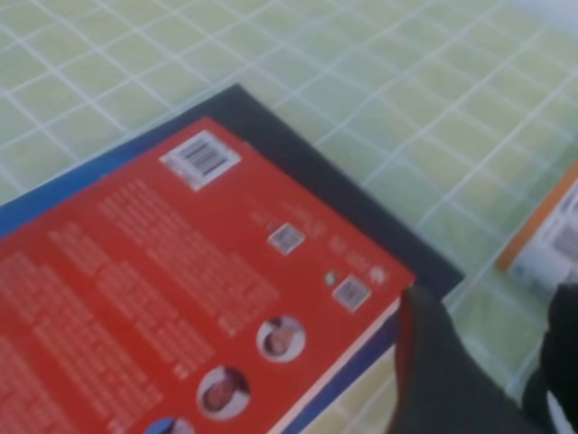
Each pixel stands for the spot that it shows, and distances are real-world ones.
distance the spot at <124, 359> to the spot at <340, 334> - 4.1 in
measured distance the spot at <511, 45> to the spot at <449, 193> - 7.6 in
the spot at <239, 395> distance from lens - 9.8 in
